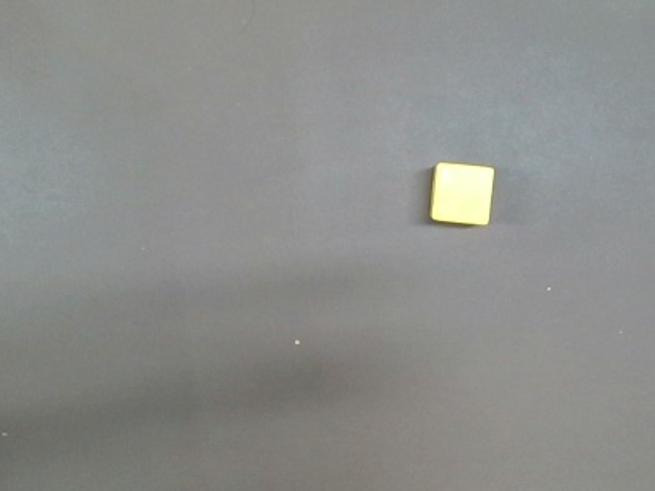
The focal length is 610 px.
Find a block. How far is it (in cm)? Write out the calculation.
Pixel: (463, 187)
Edges: (458, 223), (465, 164)
Apparent size = sqrt((465 - 458)^2 + (223 - 164)^2) = 59 px
Real size ≈ 5.1 cm
Depth = focal length * real size / apparent size = 610 * 5.1 / 59 = 52.7 cm
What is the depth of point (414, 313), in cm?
58.9
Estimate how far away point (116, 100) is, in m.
0.56
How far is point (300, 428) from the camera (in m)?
0.61
